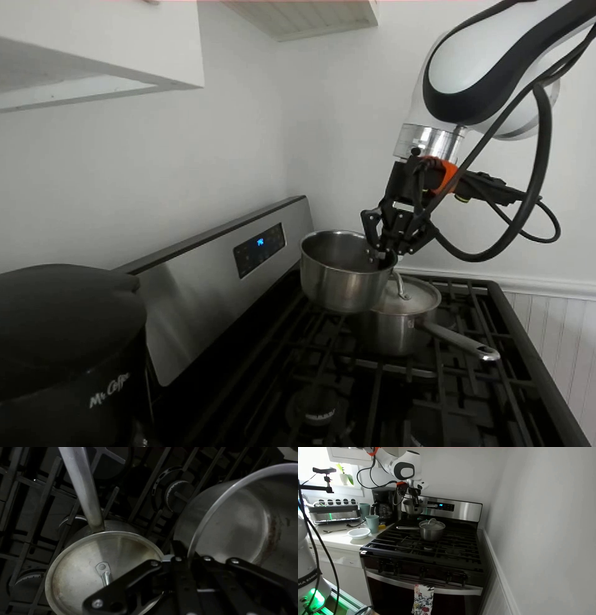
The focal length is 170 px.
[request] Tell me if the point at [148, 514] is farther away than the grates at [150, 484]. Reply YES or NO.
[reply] YES
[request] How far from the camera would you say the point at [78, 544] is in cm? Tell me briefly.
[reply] About 23.4 cm from the camera.
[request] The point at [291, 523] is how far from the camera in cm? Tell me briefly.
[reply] Maybe 20.3 cm.
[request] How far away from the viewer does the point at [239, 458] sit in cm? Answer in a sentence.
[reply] That's 37.3 cm.
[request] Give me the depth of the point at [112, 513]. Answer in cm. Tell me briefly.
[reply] 36.0 cm from the camera.
